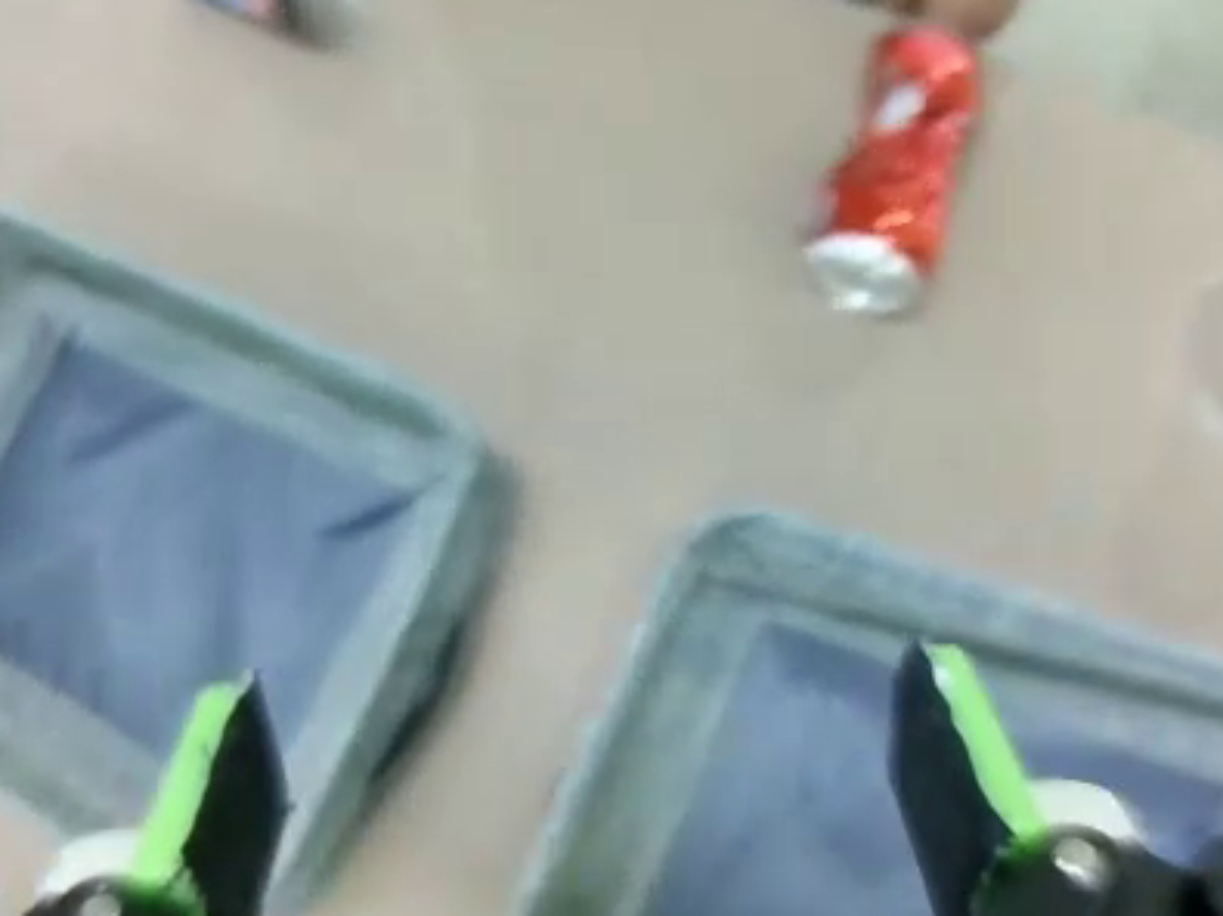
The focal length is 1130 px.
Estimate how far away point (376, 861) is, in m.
0.437
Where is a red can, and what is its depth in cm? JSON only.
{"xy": [874, 255], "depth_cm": 44.4}
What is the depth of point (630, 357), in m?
0.491
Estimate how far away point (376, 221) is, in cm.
53.0
